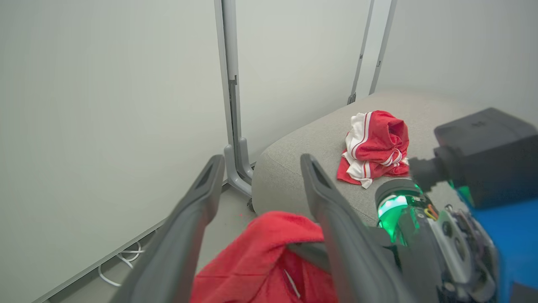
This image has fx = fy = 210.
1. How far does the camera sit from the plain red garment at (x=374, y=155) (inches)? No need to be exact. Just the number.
17
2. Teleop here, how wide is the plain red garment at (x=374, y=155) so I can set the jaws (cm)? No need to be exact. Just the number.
16
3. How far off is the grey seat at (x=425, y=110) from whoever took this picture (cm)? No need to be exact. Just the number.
81
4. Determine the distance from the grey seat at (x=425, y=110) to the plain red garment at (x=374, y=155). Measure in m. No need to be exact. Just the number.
0.57
